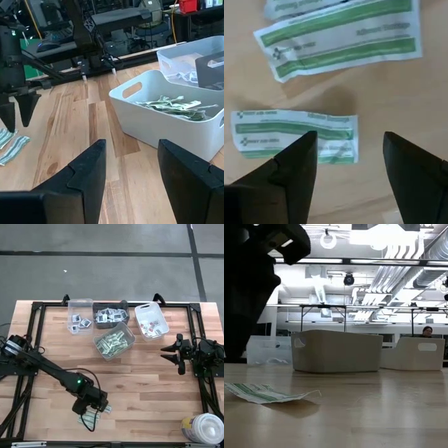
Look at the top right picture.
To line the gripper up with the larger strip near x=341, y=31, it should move 0.007 m to the left and 0.052 m up.
